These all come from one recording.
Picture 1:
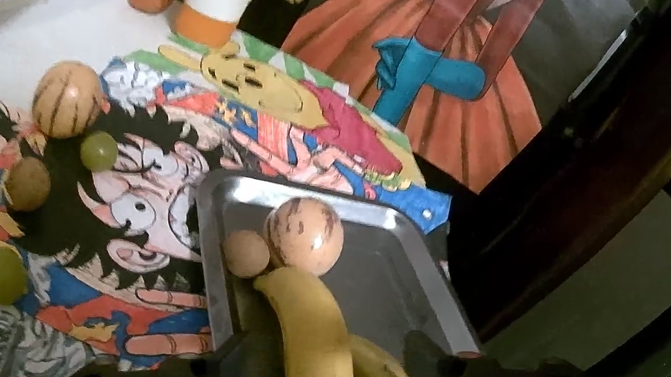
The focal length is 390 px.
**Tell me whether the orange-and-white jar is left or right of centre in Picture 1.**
left

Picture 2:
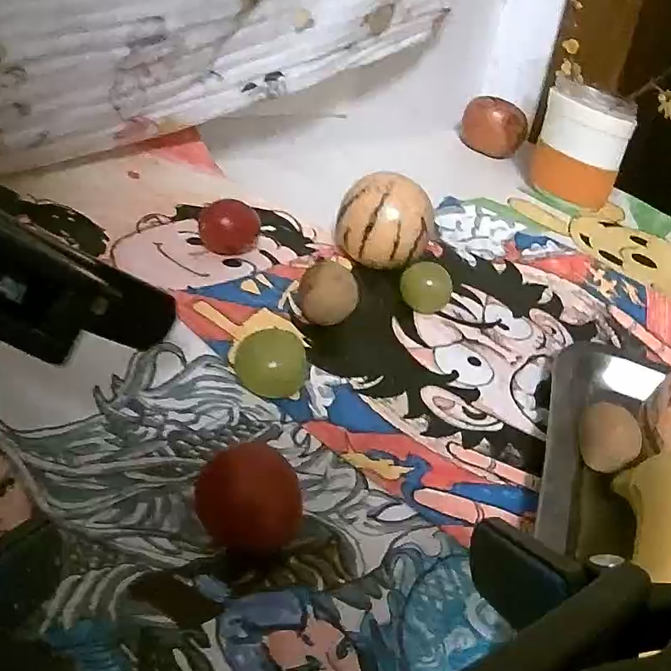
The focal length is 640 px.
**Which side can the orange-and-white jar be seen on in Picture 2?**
right

